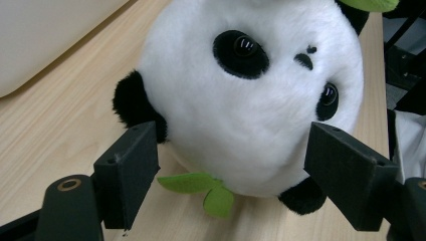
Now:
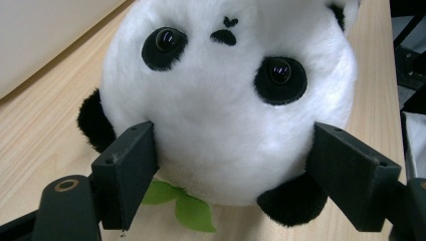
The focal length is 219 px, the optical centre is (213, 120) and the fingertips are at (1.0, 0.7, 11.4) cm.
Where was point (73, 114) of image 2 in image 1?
[82, 107]
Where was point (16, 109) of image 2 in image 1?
[28, 101]
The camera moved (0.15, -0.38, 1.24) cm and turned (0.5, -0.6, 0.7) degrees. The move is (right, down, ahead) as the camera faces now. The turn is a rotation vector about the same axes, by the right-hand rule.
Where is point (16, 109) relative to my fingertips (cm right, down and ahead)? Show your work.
Same point in image 1: (28, 101)
Lens distortion: small
Without the rotation = (28, 101) rotated by (-0.5, 0.6, -0.7) degrees = (32, 105)
Parallax in x = 32 - 16 = 16 px
Pixels from centre = 32 - 213 = -181 px
Depth = (focal length * move right - pixels from centre * move ahead) / parallax = (219 * 0.15 - (-181) * 1.24) / 16 = (32.85 - (-224.44)) / 16 = 257.29 / 16 = 16.1 cm
Right of the camera = (x - centre x) * depth / focal length = (16 - 213) * 16.1 / 219 = -14.5 cm
Down from the camera = (y - centre y) * depth / focal length = (109 - 120) * 16.1 / 219 = -0.8 cm
Offset = (right, down, depth) - fingertips = (-14.5, -0.8, 16.1) - (1.0, 0.7, 11.4) = (-15.5, -1.5, 4.7) cm
Is that point where the fingertips would close? no
